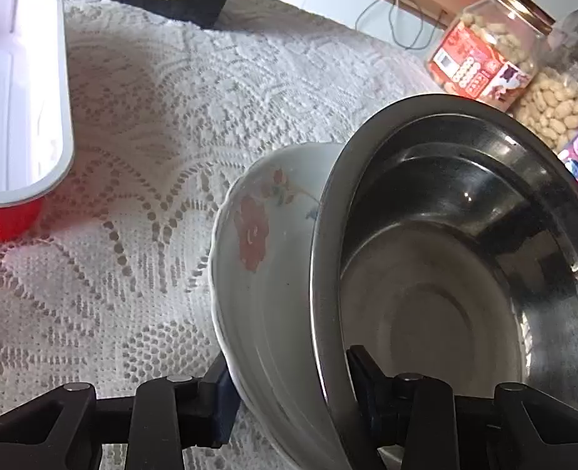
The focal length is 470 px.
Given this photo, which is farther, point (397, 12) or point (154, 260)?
point (397, 12)

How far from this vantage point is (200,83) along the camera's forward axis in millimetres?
286

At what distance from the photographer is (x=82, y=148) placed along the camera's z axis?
206mm

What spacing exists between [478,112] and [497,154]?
0.023m

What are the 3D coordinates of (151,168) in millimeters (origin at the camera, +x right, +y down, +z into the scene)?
(-66, -32, 219)

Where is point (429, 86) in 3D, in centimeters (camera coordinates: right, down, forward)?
(16.0, -17.0, 50.2)

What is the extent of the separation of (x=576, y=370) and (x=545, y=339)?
21mm

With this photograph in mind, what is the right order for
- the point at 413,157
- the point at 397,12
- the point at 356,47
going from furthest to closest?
the point at 397,12
the point at 356,47
the point at 413,157

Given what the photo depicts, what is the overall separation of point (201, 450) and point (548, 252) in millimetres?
167

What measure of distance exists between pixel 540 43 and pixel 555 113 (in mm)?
87

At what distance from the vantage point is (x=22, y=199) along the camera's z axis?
132mm

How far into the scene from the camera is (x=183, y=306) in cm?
17.7

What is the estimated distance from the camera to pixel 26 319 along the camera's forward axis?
0.142 meters

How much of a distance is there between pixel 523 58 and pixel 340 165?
1.576ft

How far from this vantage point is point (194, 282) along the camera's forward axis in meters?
0.187

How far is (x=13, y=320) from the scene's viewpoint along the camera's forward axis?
13.9 centimetres

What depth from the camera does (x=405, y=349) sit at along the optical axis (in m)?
0.171

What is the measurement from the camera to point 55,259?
16.2 cm

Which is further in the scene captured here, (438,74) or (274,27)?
(438,74)

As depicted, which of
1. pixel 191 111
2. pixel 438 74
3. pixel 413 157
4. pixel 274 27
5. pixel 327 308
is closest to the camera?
pixel 327 308

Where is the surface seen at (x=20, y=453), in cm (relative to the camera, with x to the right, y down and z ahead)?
(-4.5, 3.6, 6.3)

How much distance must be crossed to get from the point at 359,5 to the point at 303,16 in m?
1.330
